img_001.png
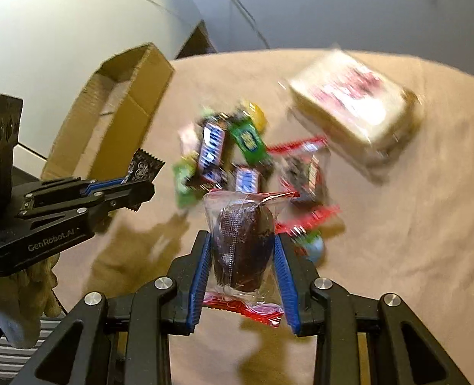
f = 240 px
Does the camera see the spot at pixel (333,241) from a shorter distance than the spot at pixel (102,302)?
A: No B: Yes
A
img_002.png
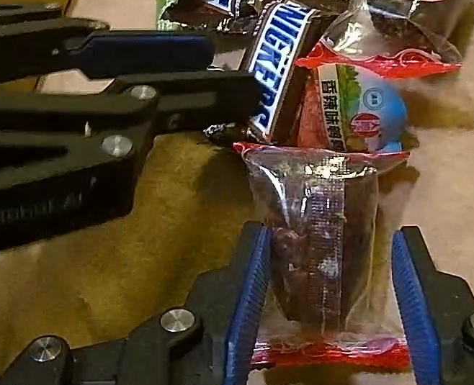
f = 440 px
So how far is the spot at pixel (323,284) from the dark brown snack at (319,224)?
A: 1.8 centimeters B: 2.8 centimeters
A
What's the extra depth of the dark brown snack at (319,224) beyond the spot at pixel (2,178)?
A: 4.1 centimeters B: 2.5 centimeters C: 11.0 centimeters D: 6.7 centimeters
A
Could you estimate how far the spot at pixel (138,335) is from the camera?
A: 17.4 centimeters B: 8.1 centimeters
B
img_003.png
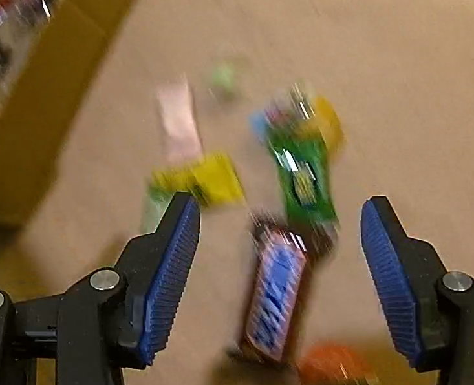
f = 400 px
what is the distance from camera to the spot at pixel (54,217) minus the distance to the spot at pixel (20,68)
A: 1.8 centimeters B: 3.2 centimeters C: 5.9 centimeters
C
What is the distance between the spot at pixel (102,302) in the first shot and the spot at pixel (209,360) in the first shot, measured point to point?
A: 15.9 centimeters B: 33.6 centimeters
A
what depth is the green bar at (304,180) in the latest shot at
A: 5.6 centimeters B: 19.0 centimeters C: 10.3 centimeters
B
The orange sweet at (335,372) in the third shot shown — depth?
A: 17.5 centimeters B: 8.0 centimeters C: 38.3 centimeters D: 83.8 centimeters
A
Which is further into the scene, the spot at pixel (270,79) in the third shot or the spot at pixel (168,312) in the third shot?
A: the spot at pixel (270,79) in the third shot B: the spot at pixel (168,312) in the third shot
A
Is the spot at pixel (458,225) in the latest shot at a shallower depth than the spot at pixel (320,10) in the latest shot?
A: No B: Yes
B
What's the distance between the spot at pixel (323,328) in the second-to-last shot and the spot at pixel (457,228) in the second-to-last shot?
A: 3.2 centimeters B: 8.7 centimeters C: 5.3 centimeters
C
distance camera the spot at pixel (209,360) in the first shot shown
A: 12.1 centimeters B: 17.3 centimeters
B
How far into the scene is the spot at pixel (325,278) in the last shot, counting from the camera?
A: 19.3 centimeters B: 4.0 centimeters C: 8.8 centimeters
A
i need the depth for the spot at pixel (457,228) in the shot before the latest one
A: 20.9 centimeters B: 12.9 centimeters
B
